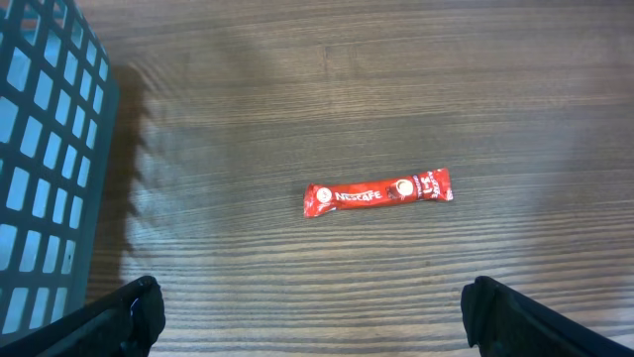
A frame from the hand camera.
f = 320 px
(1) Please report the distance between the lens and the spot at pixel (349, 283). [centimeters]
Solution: 30.8
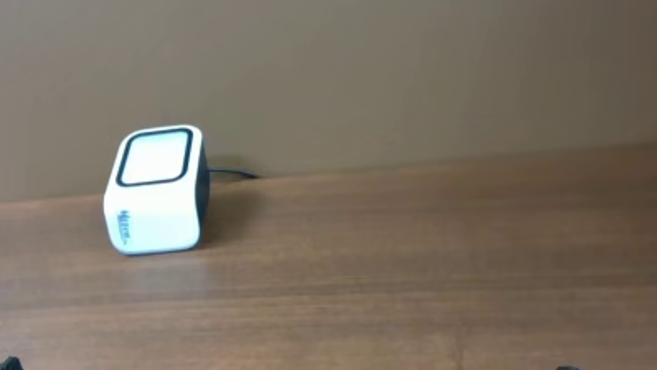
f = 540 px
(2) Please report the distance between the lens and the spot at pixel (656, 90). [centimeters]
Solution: 59.8
